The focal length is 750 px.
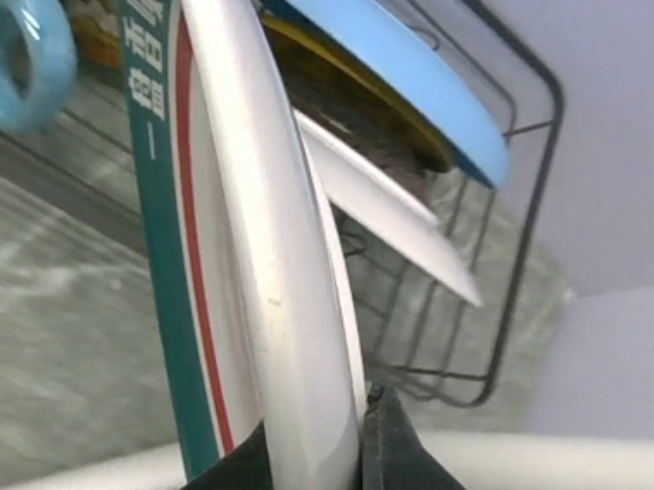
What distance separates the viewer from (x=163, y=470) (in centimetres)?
39.5

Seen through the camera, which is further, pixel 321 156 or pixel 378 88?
pixel 378 88

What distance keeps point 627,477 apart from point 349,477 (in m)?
0.179

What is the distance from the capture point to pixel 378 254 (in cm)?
54.1

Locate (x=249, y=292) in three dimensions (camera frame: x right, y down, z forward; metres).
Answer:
(-0.011, 0.007, 0.104)

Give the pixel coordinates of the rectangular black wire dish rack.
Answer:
(523, 252)

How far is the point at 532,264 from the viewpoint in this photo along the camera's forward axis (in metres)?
0.653

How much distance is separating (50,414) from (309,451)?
1.106 ft

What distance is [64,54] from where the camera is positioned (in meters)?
0.314

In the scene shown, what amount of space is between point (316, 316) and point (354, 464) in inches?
0.83

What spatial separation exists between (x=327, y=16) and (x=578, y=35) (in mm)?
215

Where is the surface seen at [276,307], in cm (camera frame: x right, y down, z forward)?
(-0.7, 0.9, 10.2)

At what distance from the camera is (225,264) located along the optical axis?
0.141m

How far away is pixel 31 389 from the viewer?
1.284 feet

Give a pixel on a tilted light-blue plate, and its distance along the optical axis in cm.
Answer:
(385, 43), 35.4 cm

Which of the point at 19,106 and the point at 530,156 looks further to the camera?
the point at 530,156

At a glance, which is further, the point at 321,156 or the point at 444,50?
the point at 444,50

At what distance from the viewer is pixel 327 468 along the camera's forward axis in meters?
0.096

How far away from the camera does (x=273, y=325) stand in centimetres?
10.1
